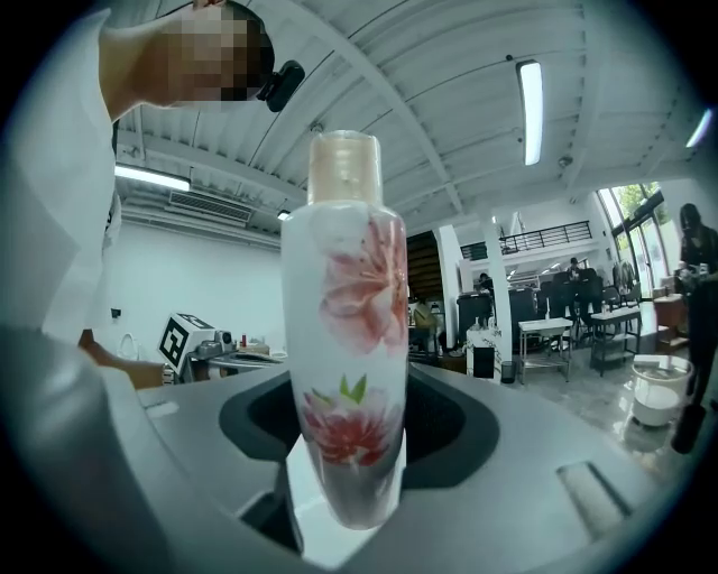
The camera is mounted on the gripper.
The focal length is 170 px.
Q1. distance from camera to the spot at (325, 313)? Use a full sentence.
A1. The distance between the lens and the spot at (325, 313) is 5.8 cm.

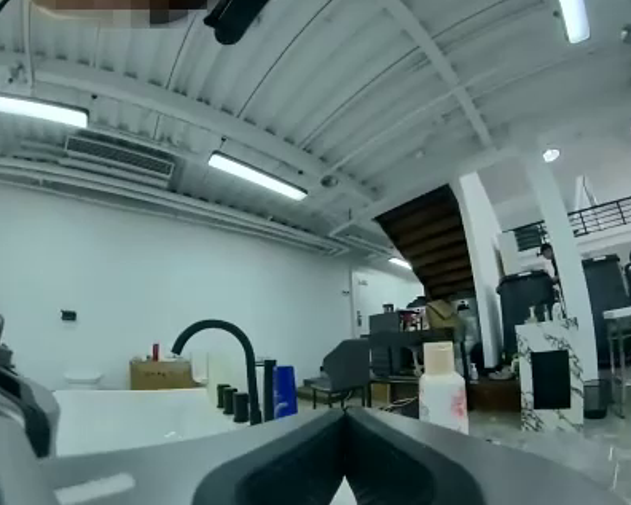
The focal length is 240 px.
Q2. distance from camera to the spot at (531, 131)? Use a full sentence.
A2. The distance between the lens and the spot at (531, 131) is 188.3 cm.

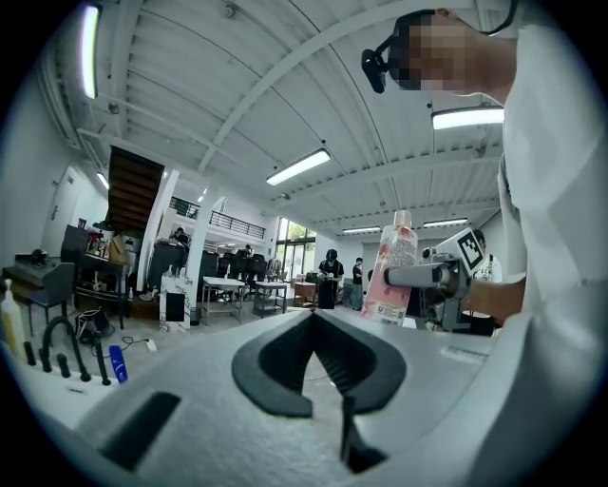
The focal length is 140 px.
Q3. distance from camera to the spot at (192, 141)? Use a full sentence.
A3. The distance between the lens and the spot at (192, 141) is 172.6 cm.

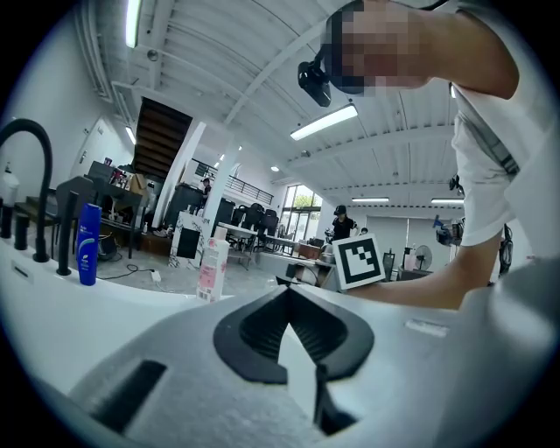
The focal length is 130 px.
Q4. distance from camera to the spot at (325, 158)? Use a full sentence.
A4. The distance between the lens and the spot at (325, 158) is 274.2 cm.

